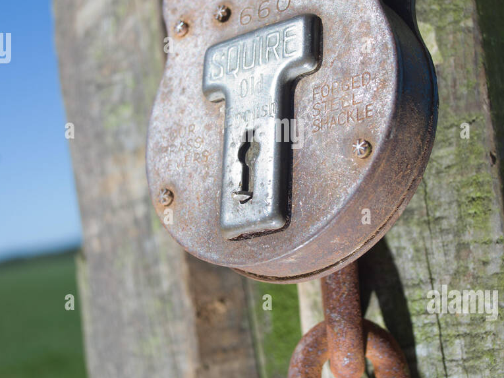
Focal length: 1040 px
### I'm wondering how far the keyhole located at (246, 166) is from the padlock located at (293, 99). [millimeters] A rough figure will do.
17mm

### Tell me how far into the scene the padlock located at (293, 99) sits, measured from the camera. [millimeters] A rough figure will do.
212mm

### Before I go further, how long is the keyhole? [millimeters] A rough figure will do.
15mm

